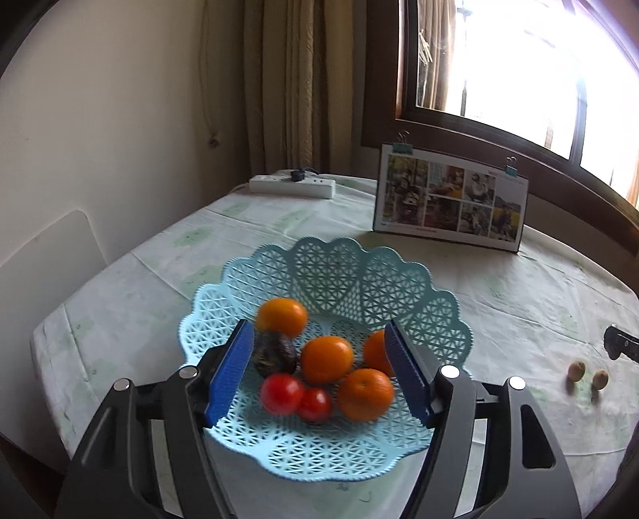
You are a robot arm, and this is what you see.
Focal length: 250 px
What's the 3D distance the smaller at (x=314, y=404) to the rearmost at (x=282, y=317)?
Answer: My estimate is 3.0 in.
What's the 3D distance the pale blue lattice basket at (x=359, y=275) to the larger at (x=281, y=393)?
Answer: My estimate is 5.7 in.
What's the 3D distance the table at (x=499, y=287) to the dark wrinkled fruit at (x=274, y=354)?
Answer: My estimate is 12.3 in.
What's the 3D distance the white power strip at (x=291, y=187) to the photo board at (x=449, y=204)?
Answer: My estimate is 12.3 in.
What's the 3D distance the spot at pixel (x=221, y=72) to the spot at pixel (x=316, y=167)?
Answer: My estimate is 19.1 in.
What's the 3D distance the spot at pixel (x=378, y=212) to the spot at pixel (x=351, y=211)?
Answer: My estimate is 3.2 in.
